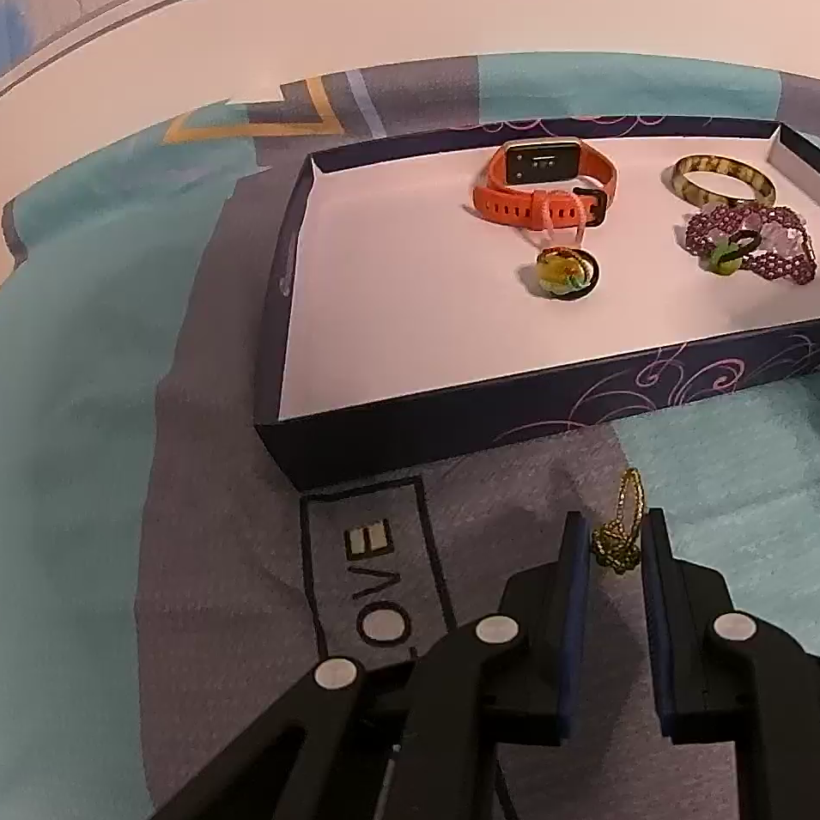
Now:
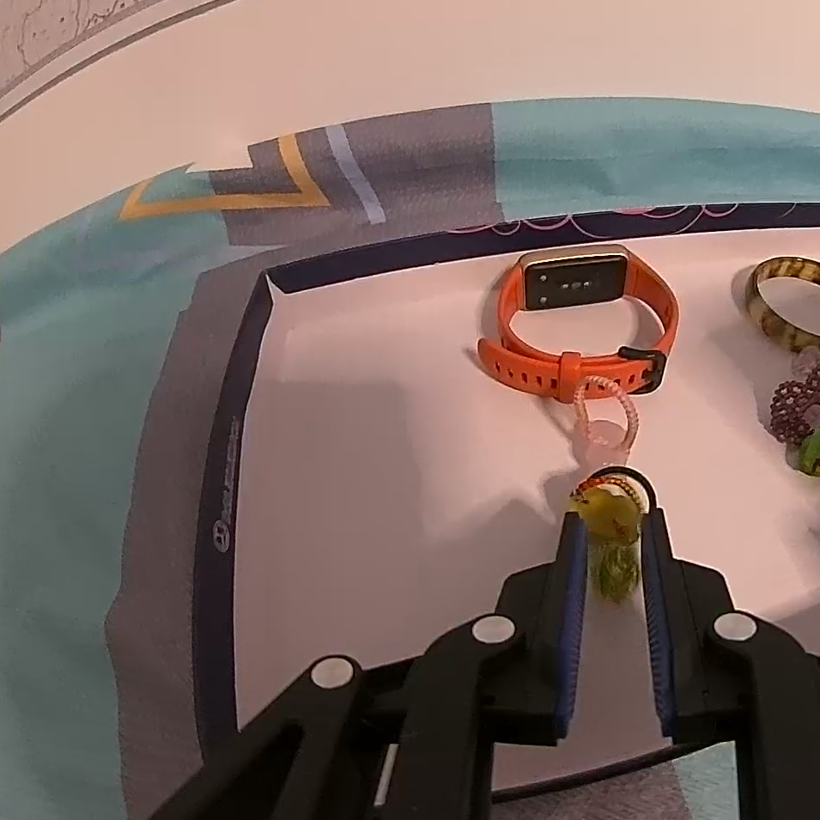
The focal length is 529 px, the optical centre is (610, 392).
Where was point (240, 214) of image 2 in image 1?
[269, 140]
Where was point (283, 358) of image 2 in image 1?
[320, 222]
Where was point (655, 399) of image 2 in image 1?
[602, 232]
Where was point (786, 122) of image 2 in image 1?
[714, 71]
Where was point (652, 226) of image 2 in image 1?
[600, 130]
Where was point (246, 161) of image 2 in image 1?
[279, 96]
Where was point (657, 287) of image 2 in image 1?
[602, 164]
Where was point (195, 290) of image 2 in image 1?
[236, 189]
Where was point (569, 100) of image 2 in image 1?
[539, 53]
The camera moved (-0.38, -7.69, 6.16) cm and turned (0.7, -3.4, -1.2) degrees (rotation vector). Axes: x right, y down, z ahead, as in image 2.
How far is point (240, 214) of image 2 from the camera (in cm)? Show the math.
Same point in image 1: (269, 140)
Lens distortion: too large to triangulate
Depth by eye ≈ 24.1 cm
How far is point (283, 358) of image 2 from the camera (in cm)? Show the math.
Same point in image 1: (320, 222)
Lens distortion: too large to triangulate
Depth by eye ≈ 17.8 cm
